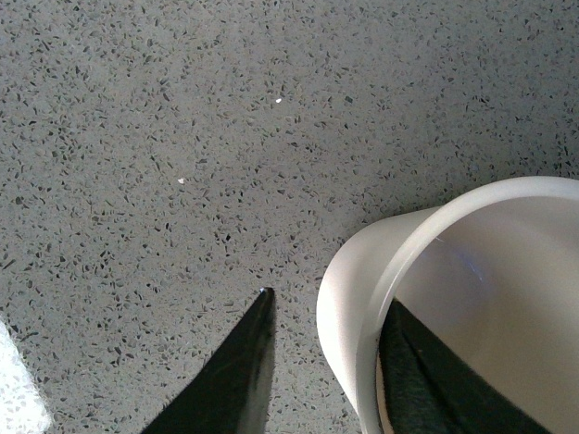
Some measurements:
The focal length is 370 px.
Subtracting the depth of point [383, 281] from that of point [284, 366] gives 8 centimetres.
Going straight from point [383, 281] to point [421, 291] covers 10 centimetres.
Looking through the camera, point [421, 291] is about 17 centimetres away.
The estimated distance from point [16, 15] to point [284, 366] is 19 centimetres.
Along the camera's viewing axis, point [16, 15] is 16 centimetres out.
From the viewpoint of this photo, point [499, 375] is 15 centimetres away.
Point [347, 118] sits 17 centimetres from the camera.
